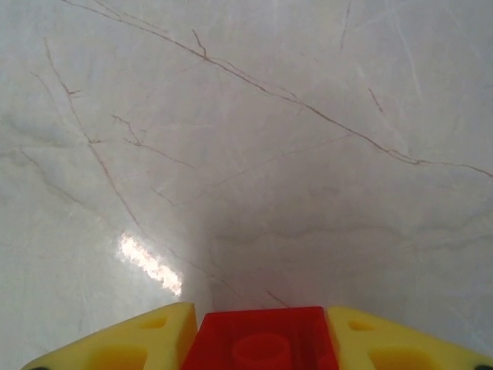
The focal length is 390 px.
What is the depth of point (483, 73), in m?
0.092
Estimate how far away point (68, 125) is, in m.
0.107
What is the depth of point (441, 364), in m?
0.062
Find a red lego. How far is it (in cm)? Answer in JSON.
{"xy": [260, 368], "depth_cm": 7.5}
